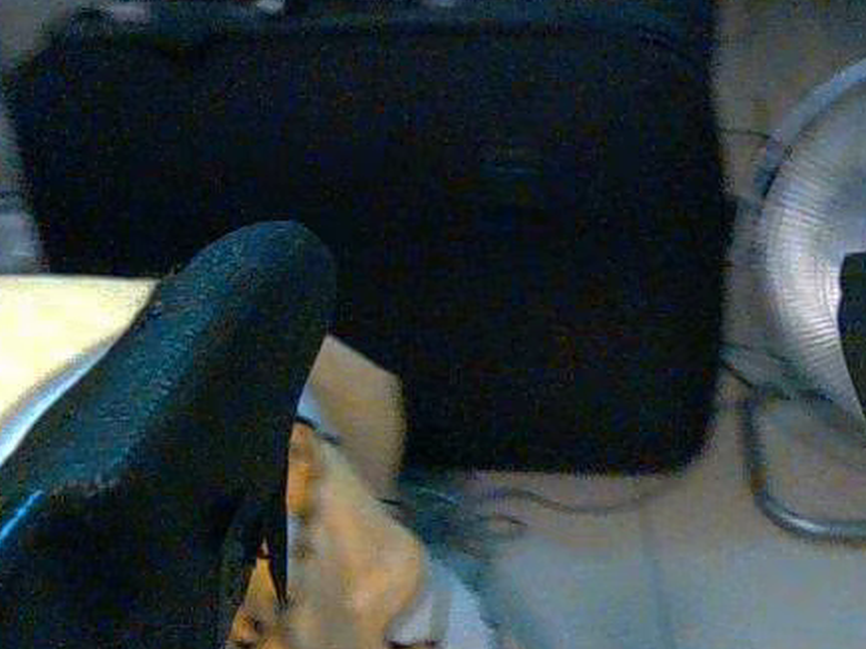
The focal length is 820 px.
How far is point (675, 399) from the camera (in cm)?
92.7
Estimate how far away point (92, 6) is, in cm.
86.1
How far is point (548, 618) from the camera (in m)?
0.88
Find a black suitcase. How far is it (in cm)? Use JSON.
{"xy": [500, 160], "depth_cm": 76.7}
